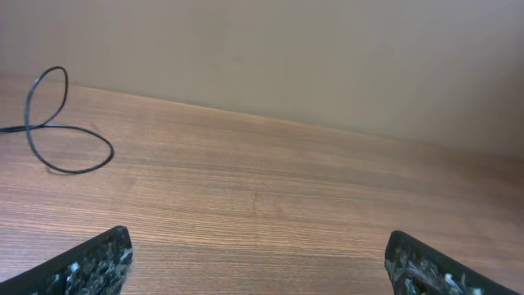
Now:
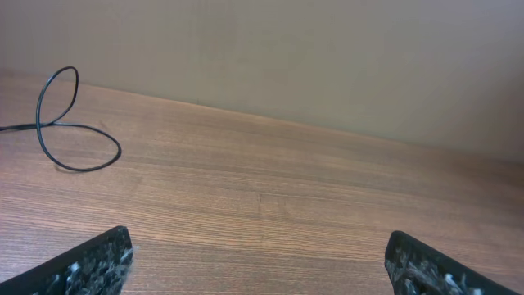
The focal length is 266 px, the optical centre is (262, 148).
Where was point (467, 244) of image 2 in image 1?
[460, 239]
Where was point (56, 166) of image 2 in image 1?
[48, 169]
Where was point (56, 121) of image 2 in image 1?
[46, 123]
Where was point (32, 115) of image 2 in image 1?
[21, 117]
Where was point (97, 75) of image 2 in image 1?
[88, 76]
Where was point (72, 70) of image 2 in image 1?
[61, 71]
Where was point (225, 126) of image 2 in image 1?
[219, 126]
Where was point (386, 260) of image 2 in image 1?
on the gripper
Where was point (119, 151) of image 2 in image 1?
[111, 152]
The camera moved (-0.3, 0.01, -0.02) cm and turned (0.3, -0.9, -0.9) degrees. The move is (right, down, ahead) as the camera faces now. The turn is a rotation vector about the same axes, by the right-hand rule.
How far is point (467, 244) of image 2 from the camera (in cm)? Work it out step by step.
Match in image 1: (460, 239)
Lens distortion: small
With the camera's turn undone = (460, 239) rotated by (-0.3, 0.9, 0.9) degrees = (465, 245)
Disparity in x = 465 - 467 = -2 px, too small to triangulate
Depth by eye ~ 40.0 cm
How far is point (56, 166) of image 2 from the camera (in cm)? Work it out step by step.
Match in image 1: (48, 169)
Lens distortion: small
With the camera's turn undone = (48, 169) rotated by (-0.3, 0.9, 0.9) degrees = (54, 167)
Disparity in x = 54 - 56 = -2 px, too small to triangulate
Depth by eye ~ 33.7 cm
